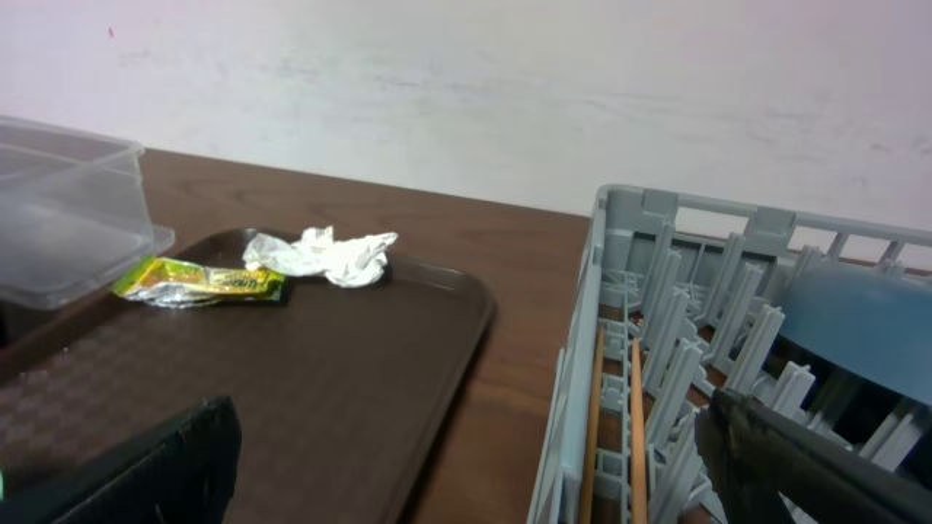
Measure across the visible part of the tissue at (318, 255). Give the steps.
Real size ≈ 12.2 cm
Edge pixels: (245, 249), (386, 261)
Size in pixels = √((386 - 245)² + (261 - 249)²) = 142 px
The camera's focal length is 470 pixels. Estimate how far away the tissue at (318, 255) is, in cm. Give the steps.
Distance from the camera = focal length × real size / size in pixels = 470 × 12.2 / 142 = 40.4 cm
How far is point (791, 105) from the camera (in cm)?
48.6
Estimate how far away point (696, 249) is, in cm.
43.2
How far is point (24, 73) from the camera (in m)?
0.729
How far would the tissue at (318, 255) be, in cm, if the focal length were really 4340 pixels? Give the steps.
Distance from the camera = focal length × real size / size in pixels = 4340 × 12.2 / 142 = 372.9 cm
